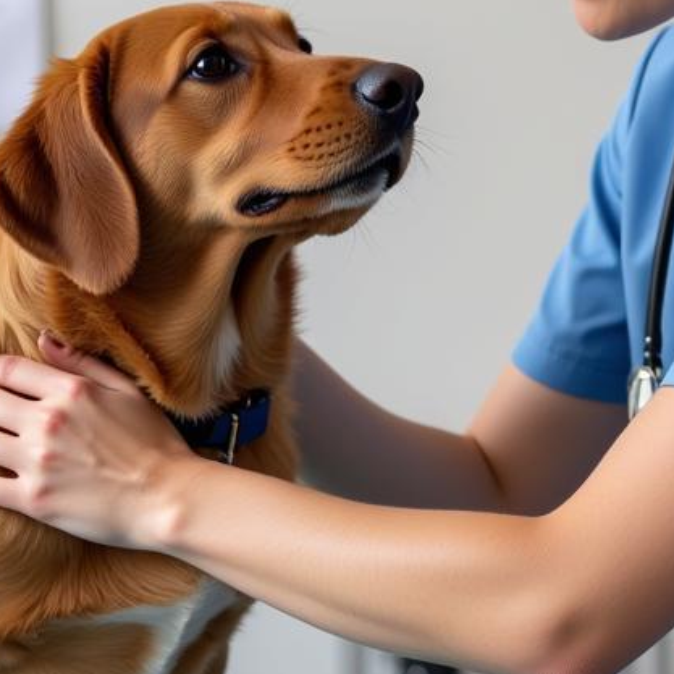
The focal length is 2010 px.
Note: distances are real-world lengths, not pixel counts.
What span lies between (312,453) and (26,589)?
0.38 meters

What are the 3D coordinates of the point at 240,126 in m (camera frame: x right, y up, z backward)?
(-0.07, 0.14, -1.38)

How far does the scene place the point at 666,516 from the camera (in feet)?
3.71

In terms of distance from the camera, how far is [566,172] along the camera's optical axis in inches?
125

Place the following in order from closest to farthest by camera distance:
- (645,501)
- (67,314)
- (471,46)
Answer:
1. (645,501)
2. (67,314)
3. (471,46)

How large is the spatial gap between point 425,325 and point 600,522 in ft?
6.72

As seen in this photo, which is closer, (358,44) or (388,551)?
(388,551)

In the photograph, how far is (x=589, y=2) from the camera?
1347 millimetres

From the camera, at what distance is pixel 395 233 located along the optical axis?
3.17m

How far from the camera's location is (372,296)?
318 cm

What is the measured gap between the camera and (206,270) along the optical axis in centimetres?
138

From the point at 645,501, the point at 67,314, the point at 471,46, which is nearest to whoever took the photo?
the point at 645,501

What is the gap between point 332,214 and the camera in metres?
1.35

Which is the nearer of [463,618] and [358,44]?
[463,618]

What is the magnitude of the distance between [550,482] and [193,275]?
454mm

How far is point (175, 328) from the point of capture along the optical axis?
53.5 inches

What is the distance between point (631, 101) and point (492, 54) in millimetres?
1593

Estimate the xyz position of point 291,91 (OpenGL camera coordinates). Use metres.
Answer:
(-0.03, 0.17, -1.39)

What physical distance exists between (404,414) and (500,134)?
466 mm

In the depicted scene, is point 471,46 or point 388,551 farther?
point 471,46

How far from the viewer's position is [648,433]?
115cm

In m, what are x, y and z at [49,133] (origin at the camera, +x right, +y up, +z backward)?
(-0.19, 0.14, -1.35)

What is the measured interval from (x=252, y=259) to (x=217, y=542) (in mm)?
261
